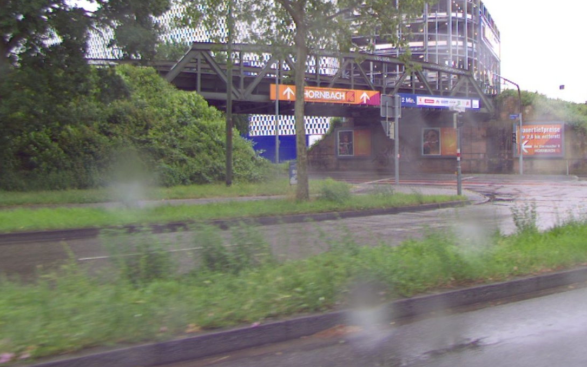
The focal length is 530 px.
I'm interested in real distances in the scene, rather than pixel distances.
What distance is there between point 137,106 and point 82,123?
324cm

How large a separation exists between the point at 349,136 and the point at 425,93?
10820 mm

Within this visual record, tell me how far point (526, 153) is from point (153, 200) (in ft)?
122

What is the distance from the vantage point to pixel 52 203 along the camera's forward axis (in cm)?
1410

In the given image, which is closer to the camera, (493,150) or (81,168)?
(81,168)

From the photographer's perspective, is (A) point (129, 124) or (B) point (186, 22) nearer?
(B) point (186, 22)

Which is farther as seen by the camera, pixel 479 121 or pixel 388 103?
pixel 479 121

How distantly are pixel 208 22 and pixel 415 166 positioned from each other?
32955mm

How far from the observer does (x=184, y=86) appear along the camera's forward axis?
33.5 m

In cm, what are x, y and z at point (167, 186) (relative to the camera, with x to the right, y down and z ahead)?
(-492, 8, 2136)

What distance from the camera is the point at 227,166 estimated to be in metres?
23.8

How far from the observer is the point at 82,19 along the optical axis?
20301 millimetres

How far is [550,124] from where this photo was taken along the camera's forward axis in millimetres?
42596

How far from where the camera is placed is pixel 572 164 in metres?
42.2

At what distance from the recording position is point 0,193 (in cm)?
1741

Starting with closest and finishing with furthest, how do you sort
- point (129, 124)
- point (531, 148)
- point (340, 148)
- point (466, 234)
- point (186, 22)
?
point (466, 234), point (186, 22), point (129, 124), point (531, 148), point (340, 148)

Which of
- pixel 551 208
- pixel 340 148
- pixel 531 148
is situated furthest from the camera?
pixel 340 148

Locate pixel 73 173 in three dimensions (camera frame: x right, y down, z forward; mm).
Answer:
(-9247, -446, 23119)

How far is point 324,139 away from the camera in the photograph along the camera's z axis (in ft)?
172

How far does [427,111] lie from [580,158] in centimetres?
1346

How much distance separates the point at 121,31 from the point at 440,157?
114ft

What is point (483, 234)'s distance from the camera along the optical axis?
6745 millimetres

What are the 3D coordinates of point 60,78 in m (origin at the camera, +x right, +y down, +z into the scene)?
(-7.57, -3.31, 17.62)
